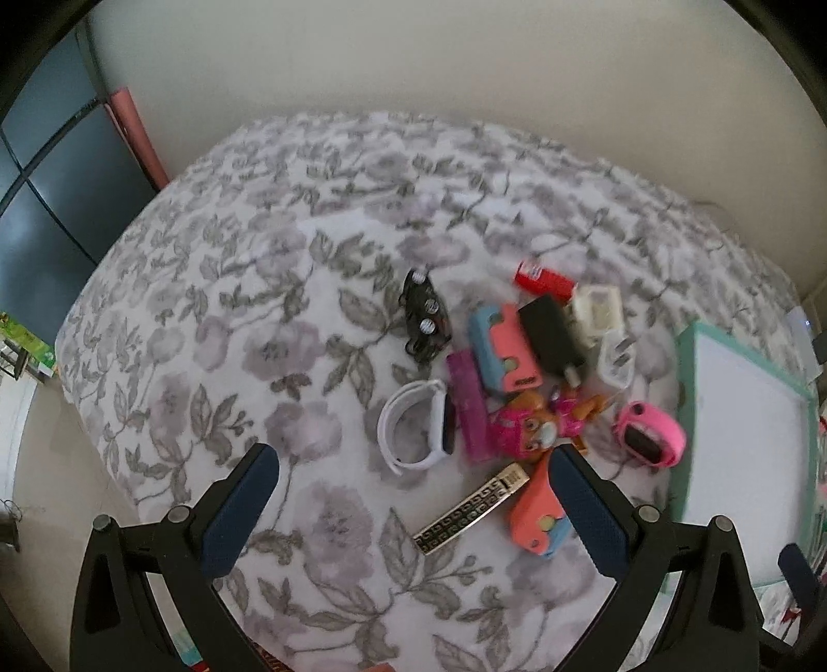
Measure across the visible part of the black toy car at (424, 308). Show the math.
Physical span ≈ 7.0 cm
Endpoints: (419, 269), (431, 360)
Span in the image = √((431 - 419)² + (360 - 269)²) = 92 px
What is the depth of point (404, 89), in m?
0.429
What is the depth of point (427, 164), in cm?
36.1
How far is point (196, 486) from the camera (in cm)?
20.4
